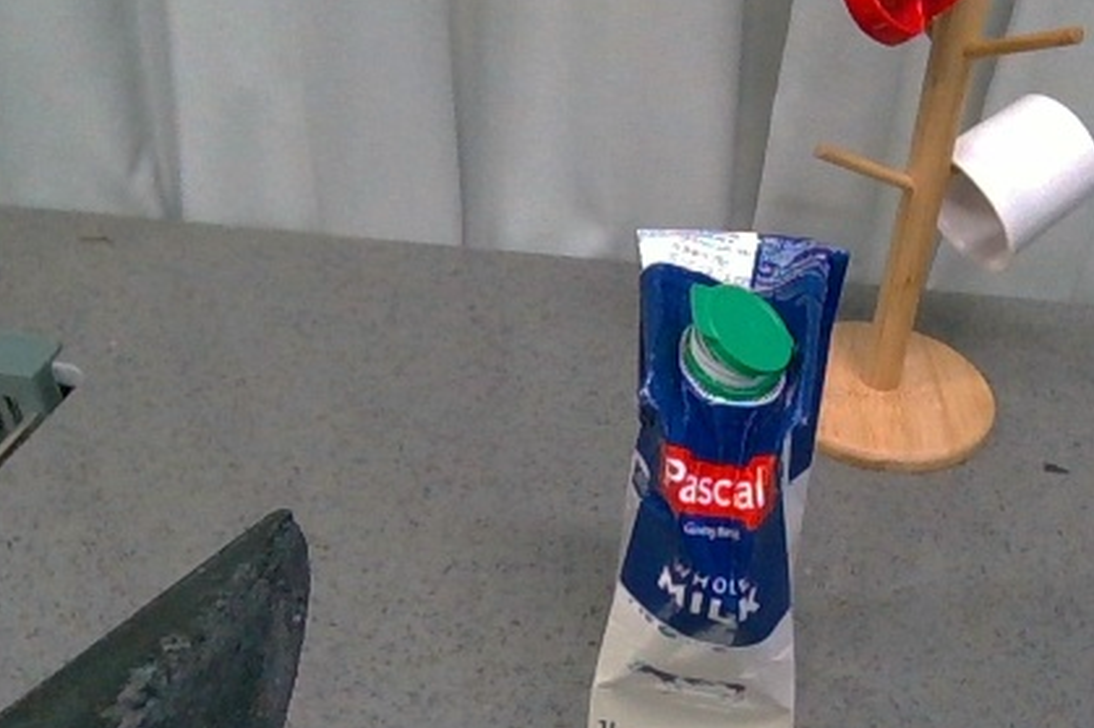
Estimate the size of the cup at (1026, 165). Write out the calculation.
Actual size ≈ 8.7 cm
Endpoints: (943, 235), (1079, 121)
Size in the image = √((1079 - 943)² + (235 - 121)²) = 177 px
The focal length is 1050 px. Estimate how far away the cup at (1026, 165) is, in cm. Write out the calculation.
Distance = focal length · actual size / size in the image = 1050 · 8.7 / 177 = 51.6 cm
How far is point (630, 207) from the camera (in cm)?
70.6
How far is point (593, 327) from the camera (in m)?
0.660
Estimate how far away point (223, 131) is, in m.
0.710
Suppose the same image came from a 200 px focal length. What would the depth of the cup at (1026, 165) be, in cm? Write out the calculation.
Distance = focal length · actual size / size in the image = 200 · 8.7 / 177 = 9.8 cm
